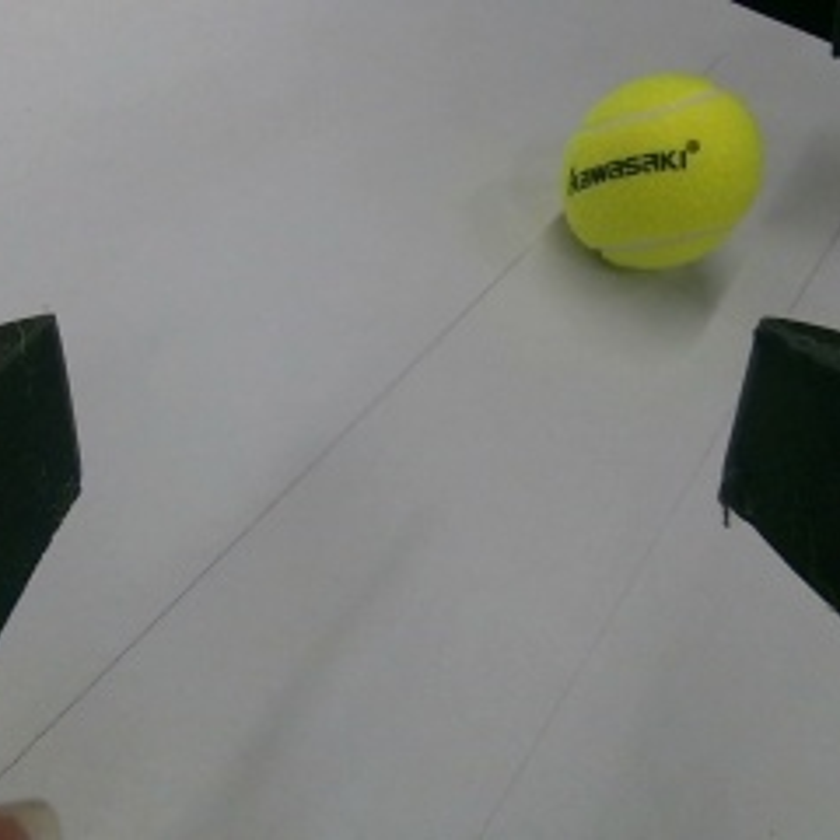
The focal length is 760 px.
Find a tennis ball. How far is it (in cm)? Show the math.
Location: (666, 159)
Endpoints: (565, 171), (761, 171)
Span in the image = 761 - 565 = 196 px
True span: about 6.3 cm
Distance = focal length * true span / span in the image = 760 * 6.3 / 196 = 24.4 cm
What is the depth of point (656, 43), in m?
0.401
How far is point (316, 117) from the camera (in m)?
0.322
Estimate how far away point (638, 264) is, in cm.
27.4
